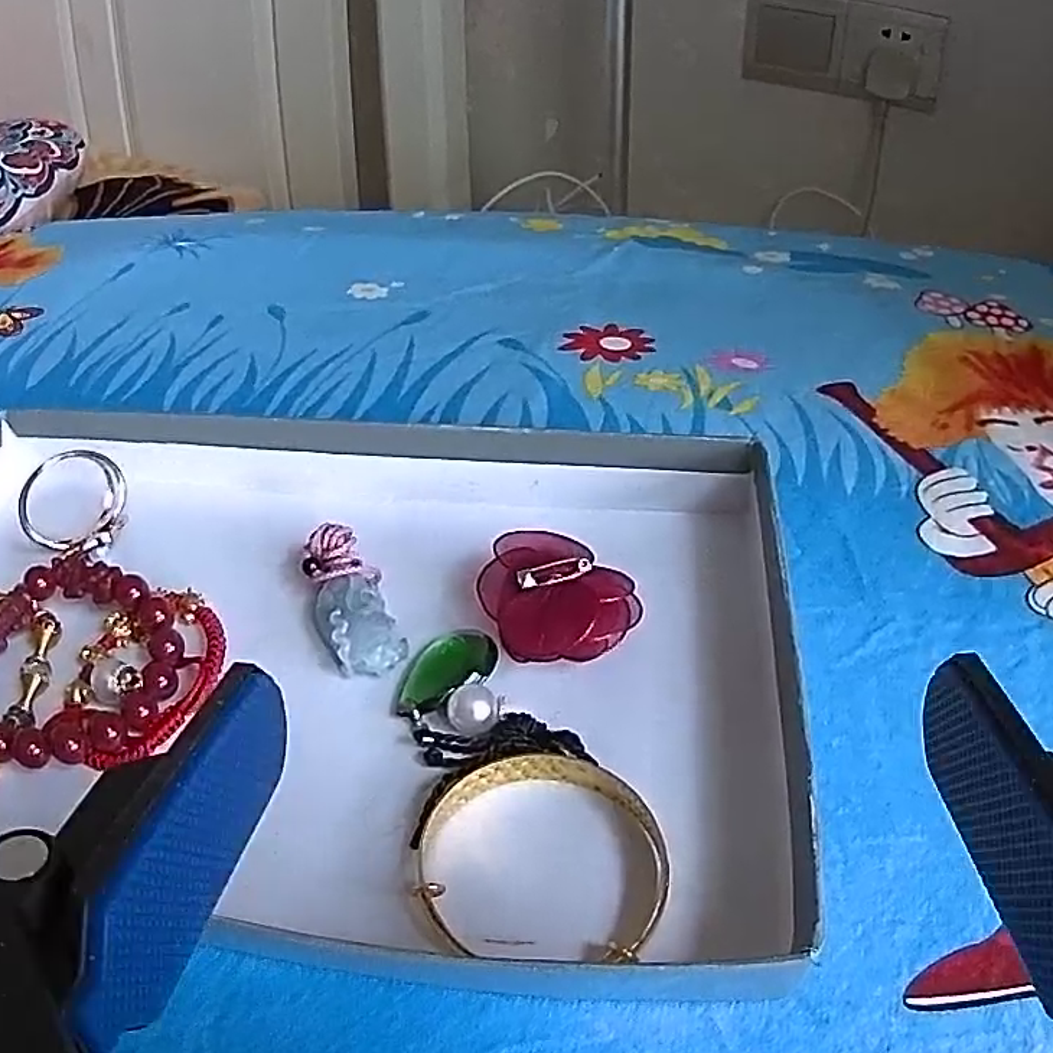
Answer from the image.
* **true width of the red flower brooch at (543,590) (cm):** 4
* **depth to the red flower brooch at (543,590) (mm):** 240
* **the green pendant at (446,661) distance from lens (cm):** 24
